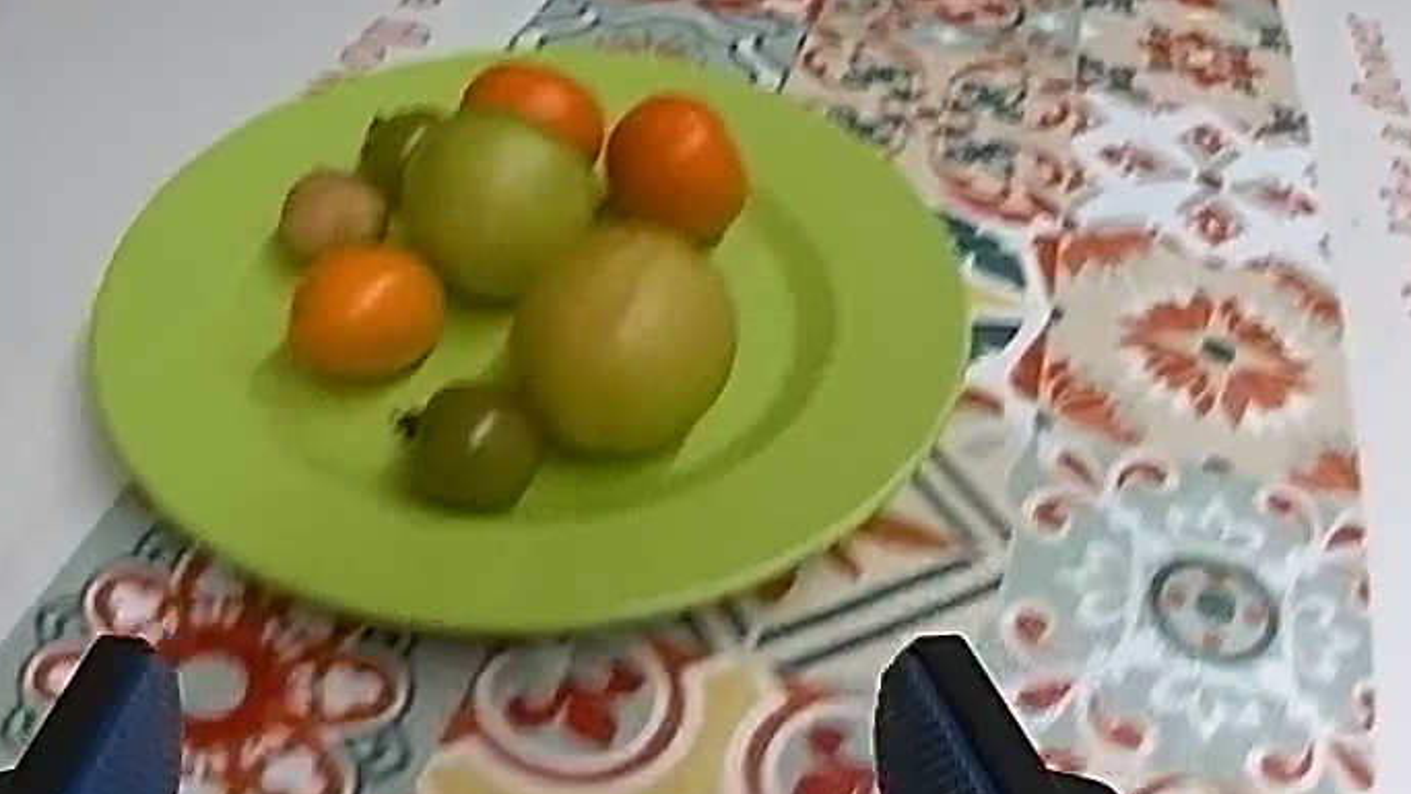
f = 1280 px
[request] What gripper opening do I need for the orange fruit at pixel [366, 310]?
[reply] 3.6 centimetres
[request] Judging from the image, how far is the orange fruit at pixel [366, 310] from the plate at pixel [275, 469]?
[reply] 4.2 centimetres
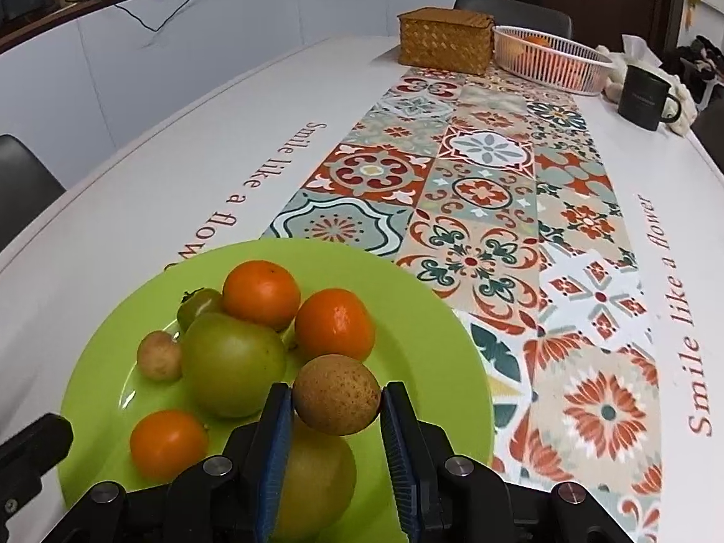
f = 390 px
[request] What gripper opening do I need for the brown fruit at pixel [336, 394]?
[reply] 2.7 centimetres
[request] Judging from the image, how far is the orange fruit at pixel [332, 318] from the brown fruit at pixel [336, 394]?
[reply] 6.2 centimetres
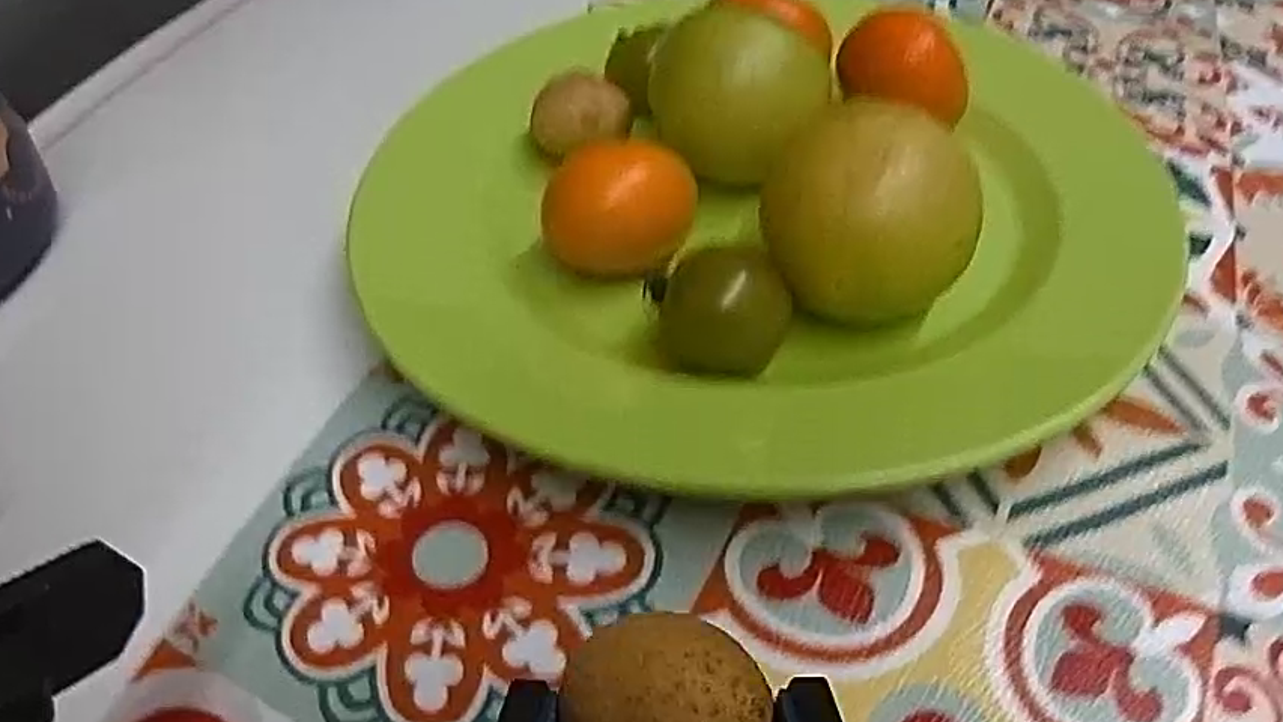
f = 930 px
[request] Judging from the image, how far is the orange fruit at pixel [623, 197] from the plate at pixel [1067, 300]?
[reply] 10.4 centimetres
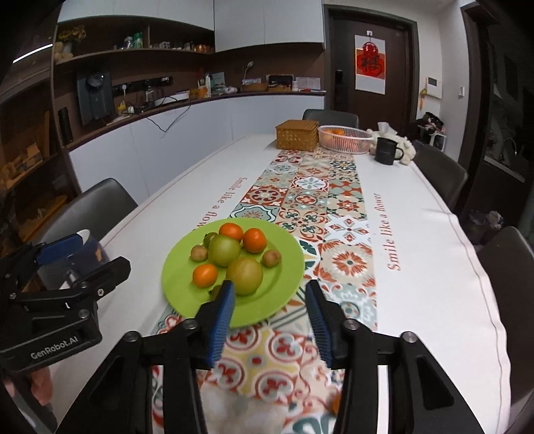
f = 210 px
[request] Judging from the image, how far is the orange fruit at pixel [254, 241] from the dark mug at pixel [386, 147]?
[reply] 65.9 centimetres
